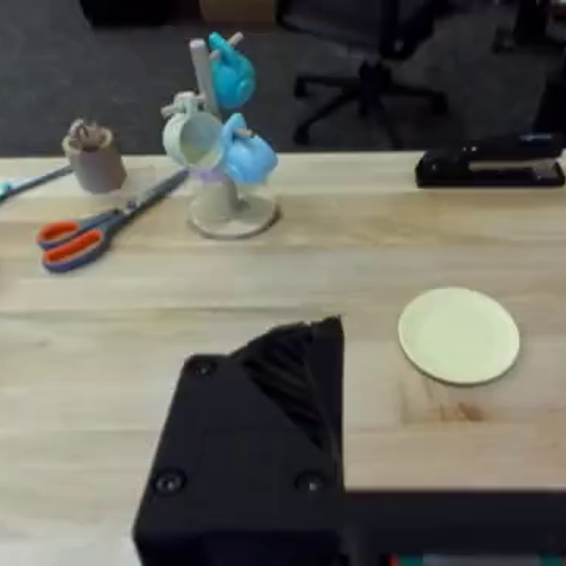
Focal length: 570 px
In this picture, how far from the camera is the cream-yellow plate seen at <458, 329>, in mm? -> 556 millimetres
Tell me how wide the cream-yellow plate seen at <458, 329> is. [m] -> 0.113 metres
